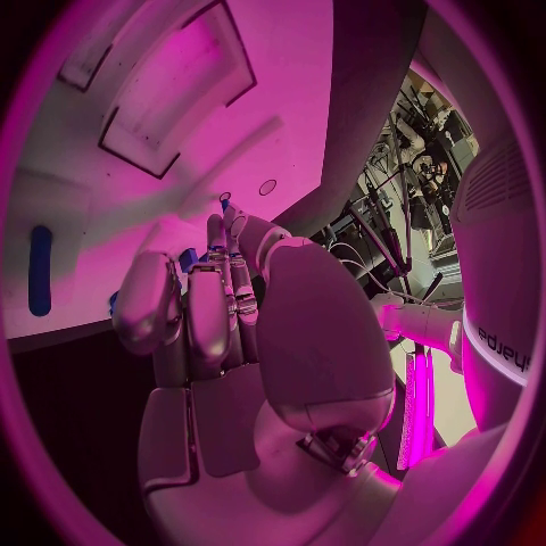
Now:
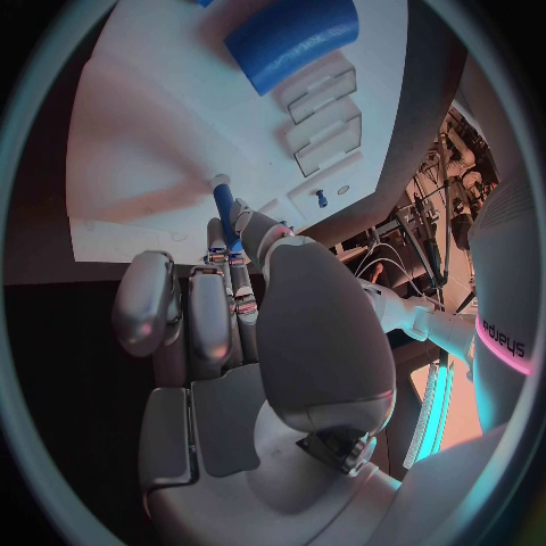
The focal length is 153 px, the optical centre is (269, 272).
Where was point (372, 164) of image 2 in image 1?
[309, 141]
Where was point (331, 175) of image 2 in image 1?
[236, 166]
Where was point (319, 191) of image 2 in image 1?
[224, 196]
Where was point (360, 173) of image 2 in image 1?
[290, 157]
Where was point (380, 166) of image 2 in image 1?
[323, 145]
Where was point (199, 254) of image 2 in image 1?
[105, 306]
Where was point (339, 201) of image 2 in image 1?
[270, 205]
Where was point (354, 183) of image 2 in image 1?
[285, 175]
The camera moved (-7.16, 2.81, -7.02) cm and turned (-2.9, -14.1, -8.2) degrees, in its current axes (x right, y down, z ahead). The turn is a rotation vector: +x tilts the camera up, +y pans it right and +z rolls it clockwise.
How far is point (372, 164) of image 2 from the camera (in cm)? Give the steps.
Same point in image 1: (309, 141)
Lens distortion: too large to triangulate
Depth: about 18.0 cm
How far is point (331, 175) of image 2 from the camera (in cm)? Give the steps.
Same point in image 1: (236, 166)
Lens distortion: too large to triangulate
Depth: about 17.8 cm
